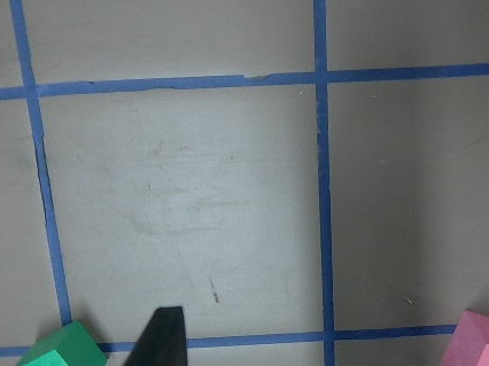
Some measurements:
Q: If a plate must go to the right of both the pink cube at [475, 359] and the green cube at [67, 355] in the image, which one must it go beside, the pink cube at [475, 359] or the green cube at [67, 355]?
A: the pink cube
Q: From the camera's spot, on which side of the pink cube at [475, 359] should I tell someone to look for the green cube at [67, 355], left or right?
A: left
